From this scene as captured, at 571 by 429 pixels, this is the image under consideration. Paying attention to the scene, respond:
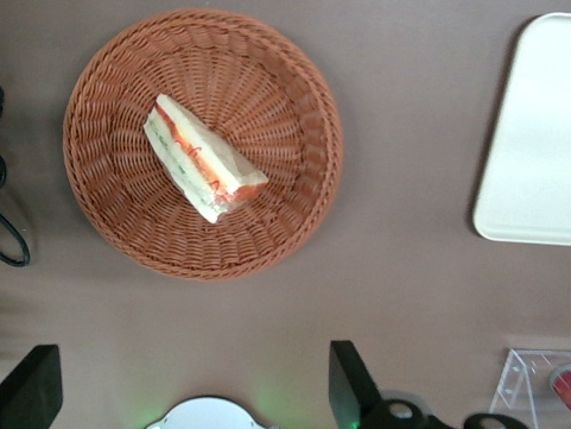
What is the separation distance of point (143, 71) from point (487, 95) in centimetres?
38.4

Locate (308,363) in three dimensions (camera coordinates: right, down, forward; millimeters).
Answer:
(30, 208, 657)

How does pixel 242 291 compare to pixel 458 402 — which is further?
pixel 458 402

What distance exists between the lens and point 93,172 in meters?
0.497

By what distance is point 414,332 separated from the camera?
0.648 m

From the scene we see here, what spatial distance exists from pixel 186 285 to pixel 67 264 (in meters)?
0.155

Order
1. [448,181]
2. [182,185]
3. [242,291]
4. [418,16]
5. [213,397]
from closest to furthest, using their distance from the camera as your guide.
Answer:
[182,185]
[418,16]
[448,181]
[242,291]
[213,397]

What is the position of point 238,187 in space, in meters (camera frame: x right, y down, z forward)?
(-0.044, -0.025, 0.419)

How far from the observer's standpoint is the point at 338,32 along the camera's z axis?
0.490m

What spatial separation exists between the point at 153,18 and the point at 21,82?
18.2 cm

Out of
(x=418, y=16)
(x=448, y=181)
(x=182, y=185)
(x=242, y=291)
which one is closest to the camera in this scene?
(x=182, y=185)

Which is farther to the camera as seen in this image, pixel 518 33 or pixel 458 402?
pixel 458 402

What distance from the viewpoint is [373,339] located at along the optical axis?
2.127ft

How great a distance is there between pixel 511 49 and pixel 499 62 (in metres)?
0.017

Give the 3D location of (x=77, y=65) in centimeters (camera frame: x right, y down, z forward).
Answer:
(-22.7, -16.2, 48.2)

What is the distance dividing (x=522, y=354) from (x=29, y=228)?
68.3 cm

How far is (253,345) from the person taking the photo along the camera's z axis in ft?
2.098

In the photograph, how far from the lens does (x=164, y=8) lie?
18.40 inches

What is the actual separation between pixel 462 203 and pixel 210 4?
1.233 ft

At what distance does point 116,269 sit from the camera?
1.908ft

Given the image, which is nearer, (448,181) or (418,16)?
(418,16)

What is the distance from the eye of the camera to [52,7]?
1.503 ft

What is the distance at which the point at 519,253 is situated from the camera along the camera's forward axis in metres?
0.611
